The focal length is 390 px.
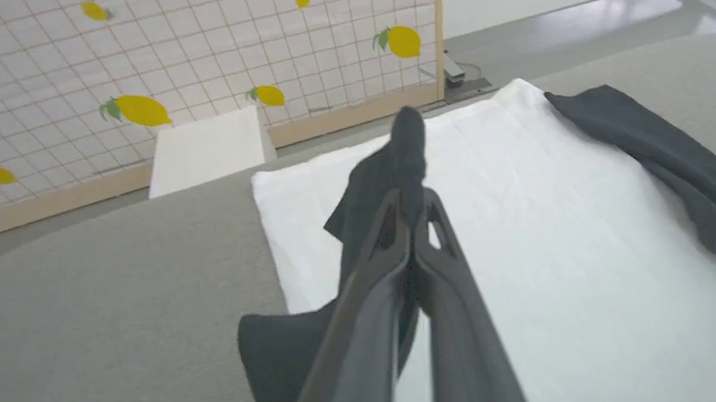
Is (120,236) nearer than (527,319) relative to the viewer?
No

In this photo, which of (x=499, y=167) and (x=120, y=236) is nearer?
(x=499, y=167)

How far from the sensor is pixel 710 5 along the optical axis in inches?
46.21

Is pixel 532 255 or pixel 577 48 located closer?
pixel 532 255

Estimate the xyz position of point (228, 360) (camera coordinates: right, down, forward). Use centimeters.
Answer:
(-9.6, 11.9, 30.7)

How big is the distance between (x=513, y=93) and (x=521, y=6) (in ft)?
2.715

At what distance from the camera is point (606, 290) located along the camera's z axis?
11.12 inches

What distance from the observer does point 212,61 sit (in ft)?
2.668

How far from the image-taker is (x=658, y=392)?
239 mm

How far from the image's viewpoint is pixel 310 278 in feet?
1.094

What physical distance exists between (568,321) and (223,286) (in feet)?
0.917

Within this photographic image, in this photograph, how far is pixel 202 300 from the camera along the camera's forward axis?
34.6 cm

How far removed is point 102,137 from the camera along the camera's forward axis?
0.873 metres

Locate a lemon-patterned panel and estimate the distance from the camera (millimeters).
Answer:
(131, 22), 721 millimeters

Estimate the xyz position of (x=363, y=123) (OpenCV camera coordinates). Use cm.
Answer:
(1.4, -21.0, 102.9)

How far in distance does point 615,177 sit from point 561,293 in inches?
5.53

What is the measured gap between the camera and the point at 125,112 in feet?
2.777

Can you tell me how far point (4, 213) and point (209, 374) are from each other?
961 mm
